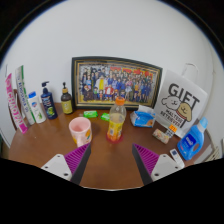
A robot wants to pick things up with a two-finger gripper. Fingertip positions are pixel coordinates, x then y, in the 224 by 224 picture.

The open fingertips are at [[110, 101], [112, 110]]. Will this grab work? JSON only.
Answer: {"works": false, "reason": "slips"}

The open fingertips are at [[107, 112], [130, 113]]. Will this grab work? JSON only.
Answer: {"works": false, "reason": "misses"}

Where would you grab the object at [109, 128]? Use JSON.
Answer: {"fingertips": [[112, 104], [125, 105]]}

